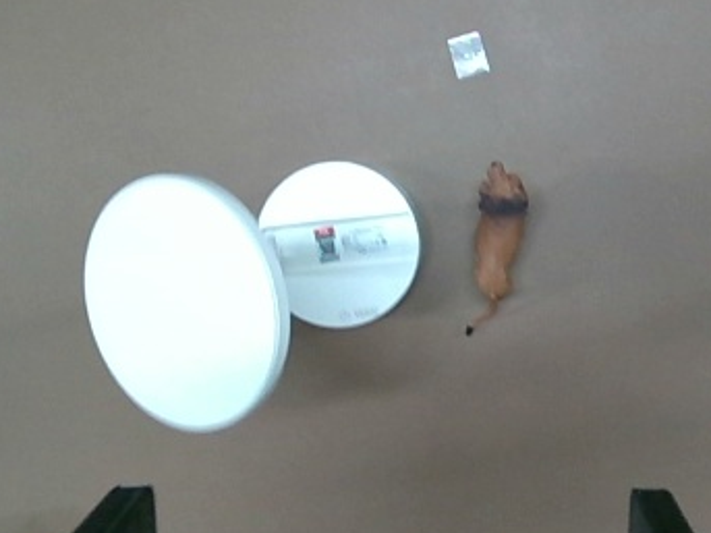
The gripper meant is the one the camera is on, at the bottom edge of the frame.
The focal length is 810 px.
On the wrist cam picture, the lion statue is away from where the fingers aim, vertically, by 0.003 m up.
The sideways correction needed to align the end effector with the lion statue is 0.048 m right.
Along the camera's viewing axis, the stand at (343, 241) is 0.574 m out.
